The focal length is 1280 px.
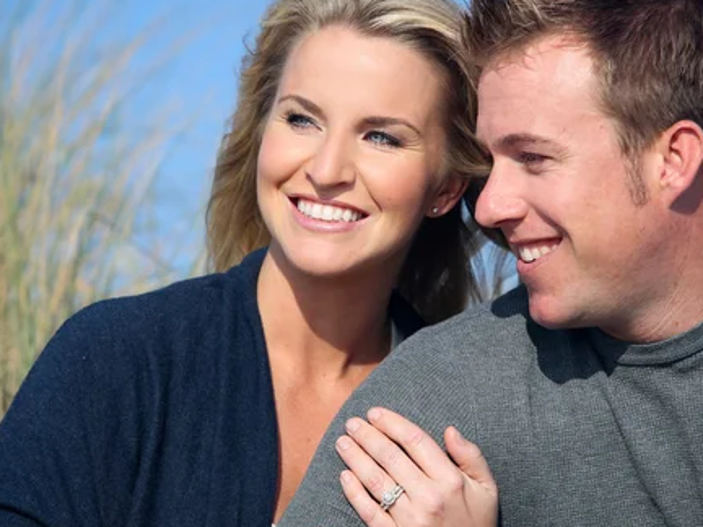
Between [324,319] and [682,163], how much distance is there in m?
1.13

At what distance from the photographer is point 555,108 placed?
267 cm

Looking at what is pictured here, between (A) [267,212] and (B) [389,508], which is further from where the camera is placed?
(A) [267,212]

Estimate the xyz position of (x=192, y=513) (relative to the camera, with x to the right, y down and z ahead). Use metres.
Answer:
(-0.38, 0.59, 3.05)

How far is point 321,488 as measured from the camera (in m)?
2.66

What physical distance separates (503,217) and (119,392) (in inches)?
39.1

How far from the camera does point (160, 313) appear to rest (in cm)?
322

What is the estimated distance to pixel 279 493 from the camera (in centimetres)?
321

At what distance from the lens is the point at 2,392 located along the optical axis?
4.44 meters

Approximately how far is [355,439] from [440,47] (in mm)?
1180

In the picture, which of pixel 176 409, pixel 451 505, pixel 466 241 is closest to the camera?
pixel 451 505

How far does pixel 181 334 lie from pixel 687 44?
4.54 ft

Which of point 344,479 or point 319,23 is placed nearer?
point 344,479

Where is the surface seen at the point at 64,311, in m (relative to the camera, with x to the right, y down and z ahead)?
(-1.04, 0.17, 4.65)

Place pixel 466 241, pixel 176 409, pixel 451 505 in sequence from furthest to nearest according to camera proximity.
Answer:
1. pixel 466 241
2. pixel 176 409
3. pixel 451 505

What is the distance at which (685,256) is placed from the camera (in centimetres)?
273

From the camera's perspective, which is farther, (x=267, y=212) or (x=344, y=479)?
(x=267, y=212)

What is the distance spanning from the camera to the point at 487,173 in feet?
11.4

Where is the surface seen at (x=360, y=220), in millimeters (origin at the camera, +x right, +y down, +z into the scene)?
(23, -111, 3312)

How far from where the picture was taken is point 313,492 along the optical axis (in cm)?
267

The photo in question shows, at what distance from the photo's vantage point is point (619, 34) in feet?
8.85

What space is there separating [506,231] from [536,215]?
3.9 inches

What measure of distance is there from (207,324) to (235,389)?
190mm
